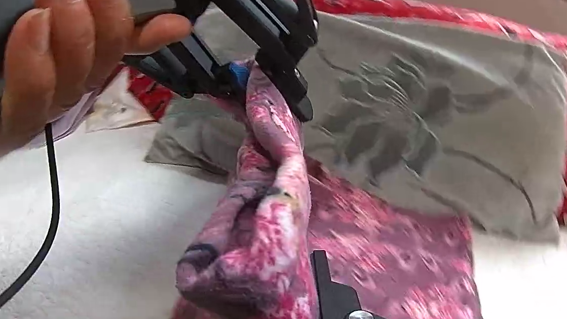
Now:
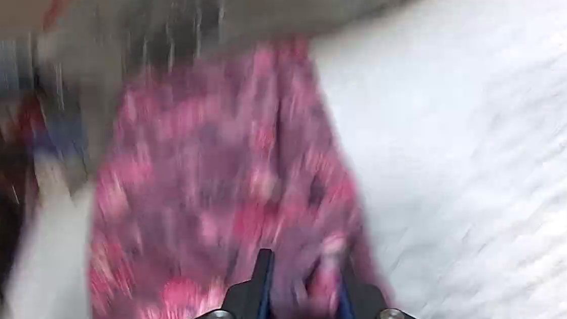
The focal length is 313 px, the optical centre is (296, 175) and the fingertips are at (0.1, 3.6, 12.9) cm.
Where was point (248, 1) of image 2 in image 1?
[454, 171]
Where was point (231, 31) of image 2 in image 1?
[427, 182]
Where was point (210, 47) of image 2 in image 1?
[402, 178]
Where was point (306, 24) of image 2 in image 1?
[473, 216]
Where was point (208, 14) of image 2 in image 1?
[421, 154]
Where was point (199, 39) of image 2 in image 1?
[399, 165]
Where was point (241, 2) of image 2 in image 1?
[449, 166]
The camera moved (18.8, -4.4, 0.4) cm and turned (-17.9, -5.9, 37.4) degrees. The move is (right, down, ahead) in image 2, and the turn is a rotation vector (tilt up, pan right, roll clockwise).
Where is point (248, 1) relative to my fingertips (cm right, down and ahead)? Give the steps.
Same point in image 1: (454, 171)
Lens distortion: too large to triangulate
Depth ≈ 27.1 cm
Right of the camera ≈ -4.8 cm
Down from the camera ≈ -17.2 cm
From the fingertips = (right, down, depth) - fingertips = (-4.8, -17.2, 27.1) - (0.1, 3.6, 12.9) = (-4.9, -20.8, 14.2) cm
Would closing now pinch that exact spot? no
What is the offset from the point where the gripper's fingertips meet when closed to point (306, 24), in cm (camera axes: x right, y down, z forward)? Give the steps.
Same point in image 1: (473, 216)
Lens distortion: too large to triangulate
Depth ≈ 28.1 cm
Right of the camera ≈ 0.9 cm
Down from the camera ≈ -14.8 cm
From the fingertips = (right, down, depth) - fingertips = (0.9, -14.8, 28.1) - (0.1, 3.6, 12.9) = (0.8, -18.4, 15.2) cm
Would closing now pinch that exact spot? no
